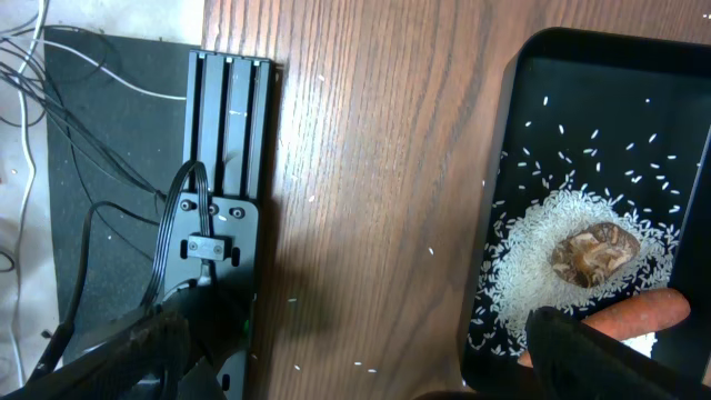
> On which side, left or right, of the fingers is the black tray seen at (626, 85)? Tell me briefly.
That's right.
> How much more forward travel do the fingers need to be level with the black tray, in centimetres? Tell me briefly.
21.3 cm from the fingertips.
> If the end effector travels 6 cm straight along where it's pointed, does it stop short of the carrot?
yes
